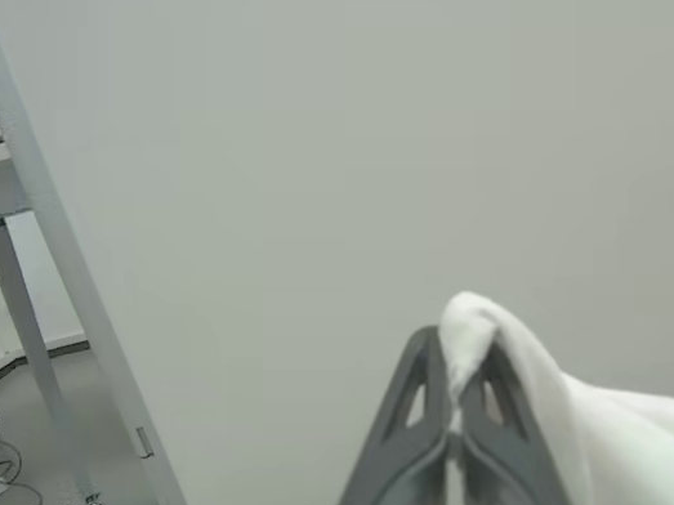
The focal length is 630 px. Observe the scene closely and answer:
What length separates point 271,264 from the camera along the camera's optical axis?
0.586 meters

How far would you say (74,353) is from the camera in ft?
9.073

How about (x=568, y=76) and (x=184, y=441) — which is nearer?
(x=568, y=76)

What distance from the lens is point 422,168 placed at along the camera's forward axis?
550 millimetres

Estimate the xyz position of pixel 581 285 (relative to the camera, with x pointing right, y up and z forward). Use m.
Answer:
(0.225, -0.029, 0.555)

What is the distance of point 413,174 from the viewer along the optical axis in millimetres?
552

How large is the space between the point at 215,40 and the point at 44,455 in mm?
1722

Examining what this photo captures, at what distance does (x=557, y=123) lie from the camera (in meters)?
0.528

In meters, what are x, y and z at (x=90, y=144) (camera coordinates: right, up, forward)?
(-0.209, 0.091, 0.582)

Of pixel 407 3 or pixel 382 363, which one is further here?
pixel 382 363

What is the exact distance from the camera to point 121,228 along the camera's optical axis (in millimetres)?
595

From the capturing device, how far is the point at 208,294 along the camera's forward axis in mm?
600

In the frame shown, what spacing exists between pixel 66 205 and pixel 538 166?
1.369ft

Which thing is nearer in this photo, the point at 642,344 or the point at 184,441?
the point at 642,344

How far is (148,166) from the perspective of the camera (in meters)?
0.579

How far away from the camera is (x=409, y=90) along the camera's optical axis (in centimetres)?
53.7

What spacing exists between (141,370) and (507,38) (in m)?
0.451

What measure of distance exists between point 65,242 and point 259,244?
175mm

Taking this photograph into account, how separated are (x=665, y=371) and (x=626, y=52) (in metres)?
0.297

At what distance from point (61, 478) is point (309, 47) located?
5.116ft

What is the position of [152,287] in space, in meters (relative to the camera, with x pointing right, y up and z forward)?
(-0.167, -0.034, 0.605)
